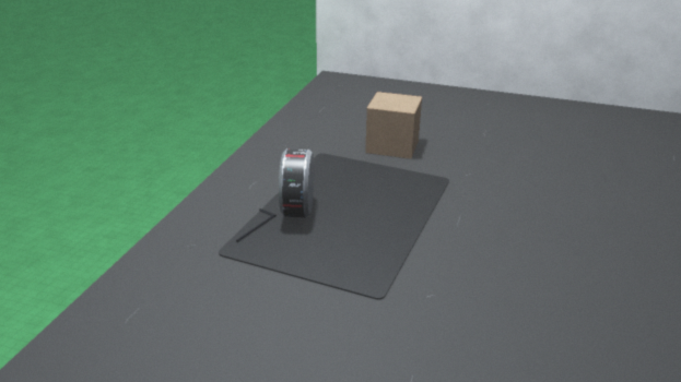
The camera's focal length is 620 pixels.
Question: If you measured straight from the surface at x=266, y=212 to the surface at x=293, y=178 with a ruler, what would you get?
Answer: 0.081 m.

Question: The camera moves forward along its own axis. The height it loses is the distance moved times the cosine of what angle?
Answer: 60°.

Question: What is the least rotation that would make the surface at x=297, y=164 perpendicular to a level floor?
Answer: 62°.

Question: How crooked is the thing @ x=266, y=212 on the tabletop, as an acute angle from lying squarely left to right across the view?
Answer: 56°.

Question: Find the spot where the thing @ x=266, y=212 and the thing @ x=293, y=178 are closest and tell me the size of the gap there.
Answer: 0.009 m.

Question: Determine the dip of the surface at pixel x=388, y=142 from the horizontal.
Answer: 90°.

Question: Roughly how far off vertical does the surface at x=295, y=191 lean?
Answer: 15°.

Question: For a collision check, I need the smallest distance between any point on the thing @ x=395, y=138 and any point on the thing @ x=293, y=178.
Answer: 0.154 m.

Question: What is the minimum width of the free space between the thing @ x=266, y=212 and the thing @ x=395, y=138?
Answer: 0.221 m.

